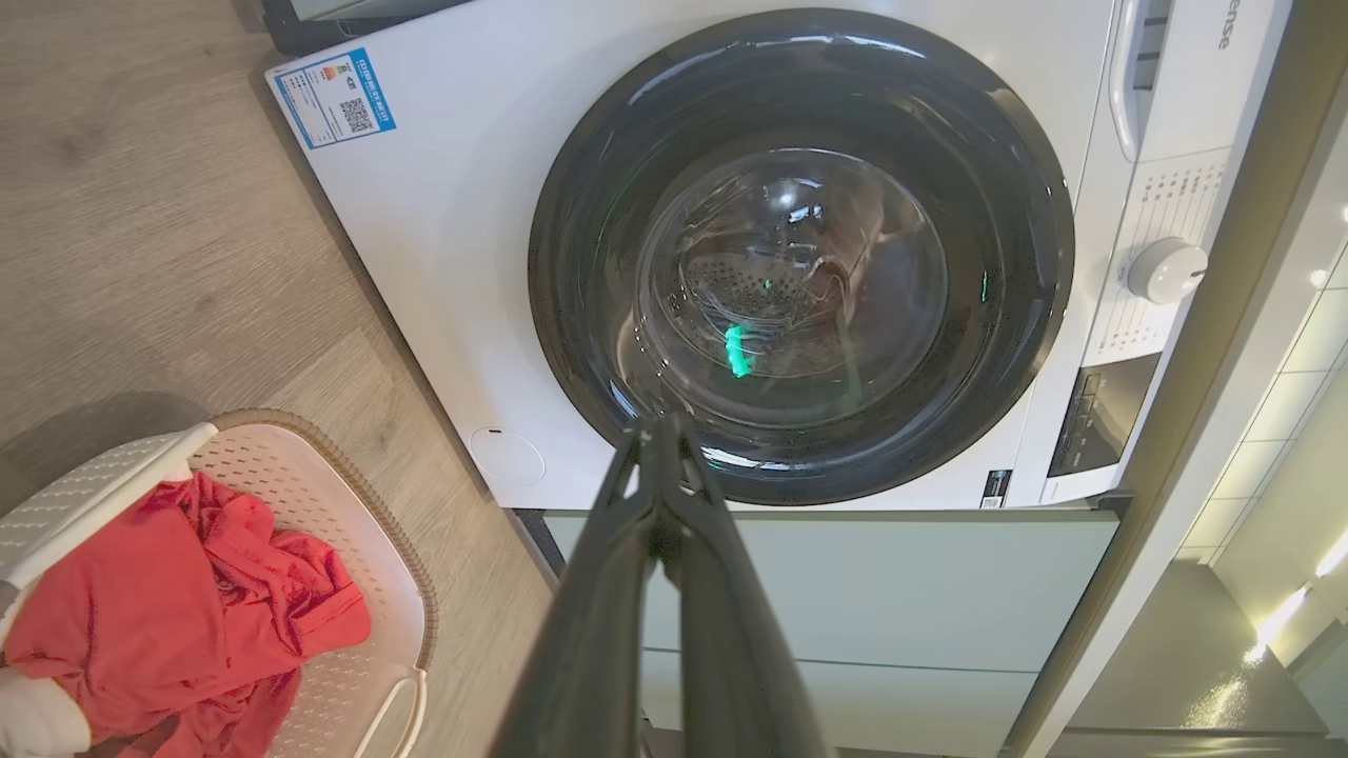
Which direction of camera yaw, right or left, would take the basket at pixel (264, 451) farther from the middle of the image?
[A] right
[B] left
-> A
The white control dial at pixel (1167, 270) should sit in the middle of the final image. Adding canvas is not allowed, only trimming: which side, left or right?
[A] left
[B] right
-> A
